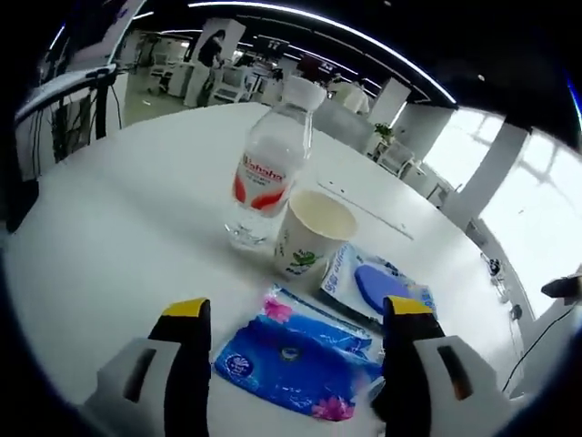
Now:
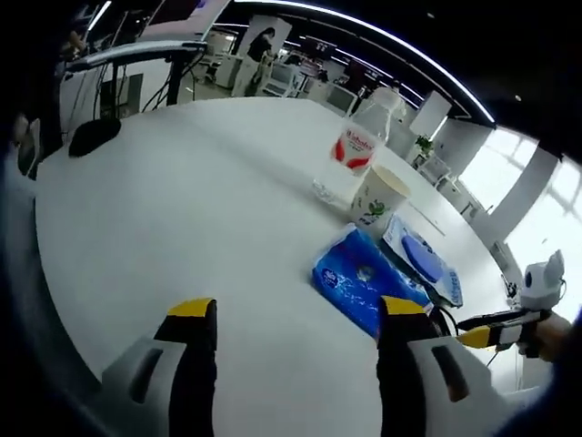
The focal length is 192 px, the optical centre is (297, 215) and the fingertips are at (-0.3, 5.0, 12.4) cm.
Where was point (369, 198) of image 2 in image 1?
[291, 246]
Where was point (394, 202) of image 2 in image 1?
[326, 248]
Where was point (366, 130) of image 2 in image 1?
[269, 153]
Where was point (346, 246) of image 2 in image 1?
[260, 323]
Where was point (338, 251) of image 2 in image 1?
[247, 333]
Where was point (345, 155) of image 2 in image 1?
[246, 193]
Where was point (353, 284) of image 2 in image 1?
[274, 368]
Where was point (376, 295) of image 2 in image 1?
[307, 374]
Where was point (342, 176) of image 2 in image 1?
[253, 218]
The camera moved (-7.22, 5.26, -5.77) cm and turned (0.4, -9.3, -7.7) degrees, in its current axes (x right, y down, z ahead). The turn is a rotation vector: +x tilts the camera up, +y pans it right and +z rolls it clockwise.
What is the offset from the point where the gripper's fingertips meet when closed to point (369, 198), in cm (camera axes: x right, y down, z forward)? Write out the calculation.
Match in image 1: (291, 246)
Lens distortion: too large to triangulate
Depth ~ 23.2 cm
Right of the camera ~ 9.2 cm
Down from the camera ~ -2.3 cm
Offset = (right, down, depth) - fingertips = (9.2, -2.3, 23.2) - (-0.3, 5.0, 12.4) = (9.5, -7.3, 10.8) cm
Between the fingers? no
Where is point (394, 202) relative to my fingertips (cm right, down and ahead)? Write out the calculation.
Match in image 1: (326, 248)
Lens distortion: small
With the camera's turn undone = (326, 248) rotated by (-0.4, 9.3, 7.7) degrees = (354, 257)
Disparity in y = 257 - 202 = 55 px
Pixels from centre = 257 - 215 = 42 px
Depth = (focal length * move down - pixels from centre * move ahead) / disparity = (192 * 5.26 - 42 * (-5.77)) / 55 = (1009.92 - (-242.34)) / 55 = 1252.26 / 55 = 22.8 cm
Right of the camera ~ 12.7 cm
Down from the camera ~ -1.7 cm
Offset = (right, down, depth) - fingertips = (12.7, -1.7, 22.8) - (-0.3, 5.0, 12.4) = (13.0, -6.7, 10.4) cm
Between the fingers? no
